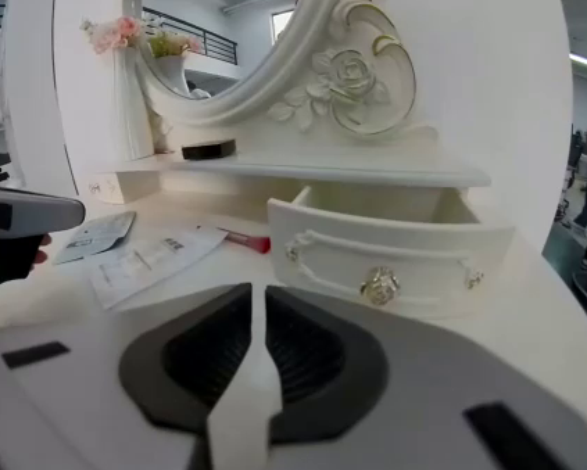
Operator: Depth estimate for the drawer at x=426, y=241, please. Reply in plain English.
Robot: Maybe 117 millimetres.
Operator: At what distance from the camera does pixel x=189, y=110 appear? Reply in plain English.
Robot: Close to 305 millimetres.
Operator: Which one is farther, camera-wise: pixel x=293, y=210 or pixel x=221, y=366? Reply in plain English.
Robot: My answer is pixel x=293, y=210.
Operator: Give me the range from the camera to pixel x=117, y=282. Reply in plain English.
Robot: The depth is 177 millimetres.
Operator: What distance is pixel x=287, y=29 from the camera at? Reply in plain English.
Robot: 199 millimetres, roughly.
Operator: In this picture, how far from the camera is pixel x=258, y=43? Reply in plain English.
Robot: That's 3257 millimetres.
Operator: Camera-to-pixel x=307, y=54 range? Reply in plain English.
Robot: Its depth is about 219 millimetres.
